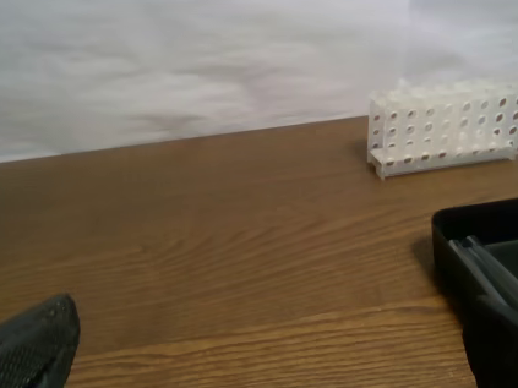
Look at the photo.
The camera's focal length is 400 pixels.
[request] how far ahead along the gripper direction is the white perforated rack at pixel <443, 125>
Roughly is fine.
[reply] Approximately 15 inches.
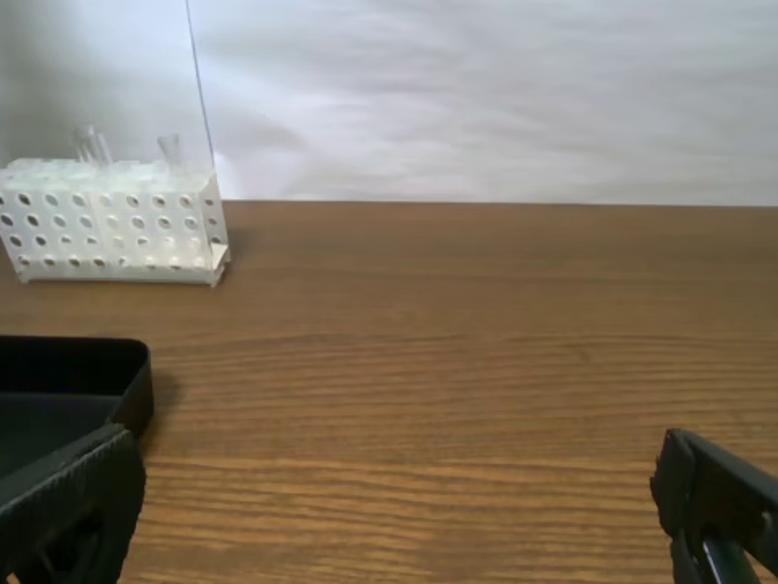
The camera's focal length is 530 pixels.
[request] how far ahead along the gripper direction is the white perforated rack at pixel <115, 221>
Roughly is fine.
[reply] Approximately 13 inches.
